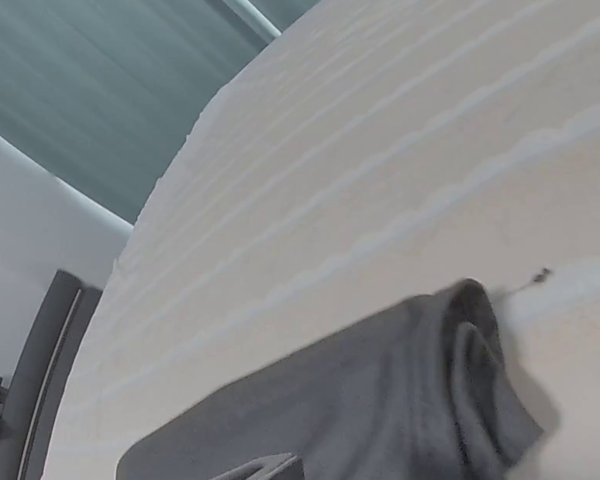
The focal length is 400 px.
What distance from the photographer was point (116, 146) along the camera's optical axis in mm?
2177

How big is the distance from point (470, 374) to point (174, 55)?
1.93 m

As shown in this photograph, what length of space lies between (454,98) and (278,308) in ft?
0.60

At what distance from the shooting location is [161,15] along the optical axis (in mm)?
1612

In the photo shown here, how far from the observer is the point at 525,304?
0.424ft

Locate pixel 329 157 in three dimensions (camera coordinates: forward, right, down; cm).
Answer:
(34.7, 2.3, -6.9)

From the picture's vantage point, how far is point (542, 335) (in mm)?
118

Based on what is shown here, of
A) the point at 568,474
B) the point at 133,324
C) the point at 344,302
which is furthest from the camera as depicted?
the point at 133,324

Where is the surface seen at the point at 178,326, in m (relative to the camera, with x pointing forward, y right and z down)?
(0.427, -0.126, 0.084)

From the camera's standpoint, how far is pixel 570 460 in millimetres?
90

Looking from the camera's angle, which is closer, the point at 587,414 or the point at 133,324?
the point at 587,414

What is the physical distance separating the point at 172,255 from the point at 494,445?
555 millimetres

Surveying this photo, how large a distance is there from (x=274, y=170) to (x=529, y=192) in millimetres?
319

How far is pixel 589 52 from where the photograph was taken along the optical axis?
16.9cm

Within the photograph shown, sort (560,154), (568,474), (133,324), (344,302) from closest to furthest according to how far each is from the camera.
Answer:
(568,474), (560,154), (344,302), (133,324)

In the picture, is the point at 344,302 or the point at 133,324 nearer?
the point at 344,302

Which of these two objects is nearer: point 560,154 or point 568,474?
point 568,474

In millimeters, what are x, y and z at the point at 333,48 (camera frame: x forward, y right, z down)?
(584, 35, -283)

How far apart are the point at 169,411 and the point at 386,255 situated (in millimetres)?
252

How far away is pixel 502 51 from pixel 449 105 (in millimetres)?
56

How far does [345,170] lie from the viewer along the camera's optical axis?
30.9 centimetres

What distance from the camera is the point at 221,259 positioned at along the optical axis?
42.0cm

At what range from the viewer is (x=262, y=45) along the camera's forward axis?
63.98 inches
